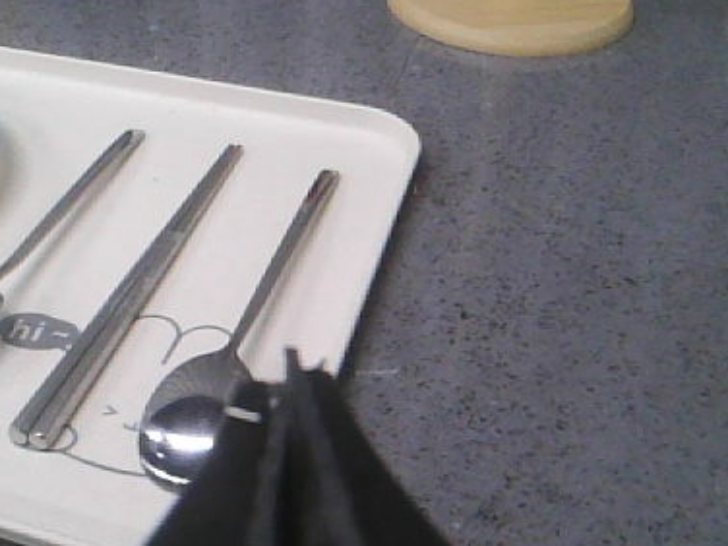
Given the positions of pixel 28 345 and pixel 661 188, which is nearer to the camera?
pixel 28 345

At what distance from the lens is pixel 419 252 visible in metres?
0.397

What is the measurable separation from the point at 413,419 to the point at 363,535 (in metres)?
0.248

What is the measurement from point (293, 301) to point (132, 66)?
215 mm

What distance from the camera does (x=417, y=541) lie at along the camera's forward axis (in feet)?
0.265

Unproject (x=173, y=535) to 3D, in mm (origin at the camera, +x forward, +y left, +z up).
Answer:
(81, 16, -22)

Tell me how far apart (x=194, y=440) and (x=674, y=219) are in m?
0.237

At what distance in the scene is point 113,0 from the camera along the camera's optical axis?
57.7 centimetres

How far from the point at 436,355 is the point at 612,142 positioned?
7.16 inches

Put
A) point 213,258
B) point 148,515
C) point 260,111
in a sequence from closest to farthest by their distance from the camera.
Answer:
point 148,515 < point 213,258 < point 260,111

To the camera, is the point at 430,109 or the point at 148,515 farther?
the point at 430,109

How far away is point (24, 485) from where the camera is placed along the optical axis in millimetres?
292

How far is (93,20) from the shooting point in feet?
1.821

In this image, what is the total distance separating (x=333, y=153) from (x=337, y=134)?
0.017 m

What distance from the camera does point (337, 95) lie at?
49.8 cm

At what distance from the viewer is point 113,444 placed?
0.307 meters

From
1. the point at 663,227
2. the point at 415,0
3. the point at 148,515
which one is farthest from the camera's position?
the point at 415,0

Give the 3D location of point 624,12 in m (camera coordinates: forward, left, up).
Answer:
(0.570, -0.153, 0.154)

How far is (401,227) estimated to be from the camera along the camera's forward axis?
16.13 inches

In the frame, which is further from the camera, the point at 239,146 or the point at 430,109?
the point at 430,109

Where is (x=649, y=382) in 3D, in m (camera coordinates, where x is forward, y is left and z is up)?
(0.348, -0.098, -0.037)

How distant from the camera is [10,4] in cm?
56.4

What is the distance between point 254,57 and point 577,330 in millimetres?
256
